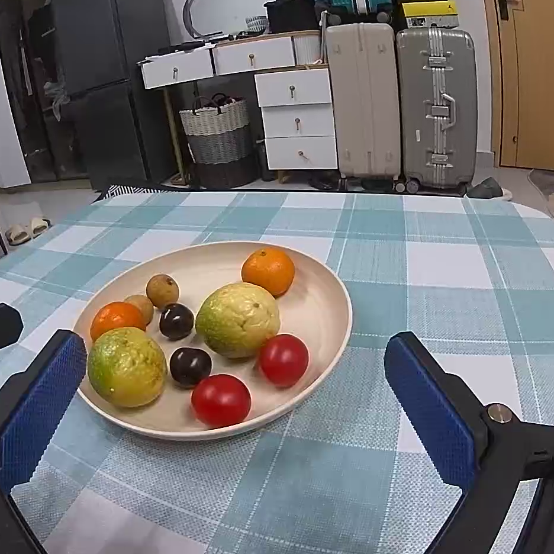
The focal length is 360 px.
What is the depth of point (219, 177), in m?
1.878
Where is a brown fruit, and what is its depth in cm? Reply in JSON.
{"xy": [160, 289], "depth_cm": 27.8}
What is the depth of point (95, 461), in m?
0.169
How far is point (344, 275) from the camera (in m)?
0.300
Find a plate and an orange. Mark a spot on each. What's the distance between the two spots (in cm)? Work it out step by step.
Plate: pixel (315, 308), depth ~ 25.9 cm
Orange: pixel (269, 268), depth ~ 27.1 cm
Offset in the image plane ~ 4.4 cm
Depth offset = 27.1 - 25.9 = 1.2 cm
Straight-line distance = sqrt(offset in the image plane**2 + depth offset**2) = sqrt(4.4**2 + 1.2**2) = 4.6 cm
